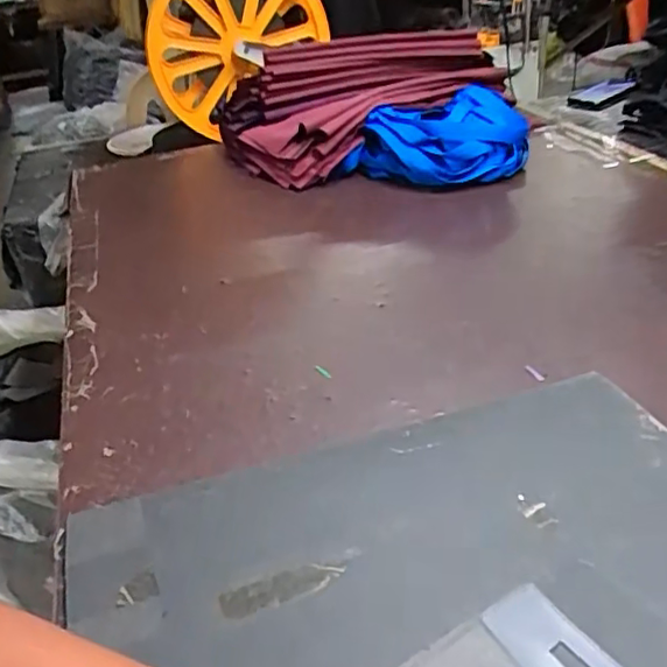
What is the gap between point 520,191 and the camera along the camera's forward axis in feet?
3.531

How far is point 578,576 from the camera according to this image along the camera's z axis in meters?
0.452

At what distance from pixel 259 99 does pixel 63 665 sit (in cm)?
109.0

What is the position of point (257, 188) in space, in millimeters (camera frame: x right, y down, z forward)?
(-138, -262, 1218)

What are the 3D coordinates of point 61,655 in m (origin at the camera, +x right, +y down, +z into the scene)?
(-0.132, 0.156, 0.327)

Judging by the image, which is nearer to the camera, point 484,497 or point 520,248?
point 484,497

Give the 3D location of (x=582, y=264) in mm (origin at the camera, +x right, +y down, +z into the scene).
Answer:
(303, -85, 823)

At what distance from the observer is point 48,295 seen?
1.348 meters

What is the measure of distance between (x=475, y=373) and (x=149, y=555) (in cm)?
33.8

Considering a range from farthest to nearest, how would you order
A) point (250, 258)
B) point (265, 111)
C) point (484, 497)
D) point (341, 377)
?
point (265, 111), point (250, 258), point (341, 377), point (484, 497)

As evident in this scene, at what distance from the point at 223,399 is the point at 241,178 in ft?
2.287

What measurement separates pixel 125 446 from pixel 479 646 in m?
0.347

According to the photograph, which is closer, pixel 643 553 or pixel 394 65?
pixel 643 553

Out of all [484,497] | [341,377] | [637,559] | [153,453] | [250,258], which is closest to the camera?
[637,559]

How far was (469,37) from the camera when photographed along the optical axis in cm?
130.1

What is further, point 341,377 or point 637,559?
point 341,377

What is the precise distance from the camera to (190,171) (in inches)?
53.73

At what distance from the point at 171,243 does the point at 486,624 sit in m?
0.830

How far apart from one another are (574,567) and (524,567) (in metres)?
0.035

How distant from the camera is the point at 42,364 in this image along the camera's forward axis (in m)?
1.374

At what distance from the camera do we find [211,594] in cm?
45.3

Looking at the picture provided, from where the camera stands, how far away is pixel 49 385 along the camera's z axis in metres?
1.262

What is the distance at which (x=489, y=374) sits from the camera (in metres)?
0.650
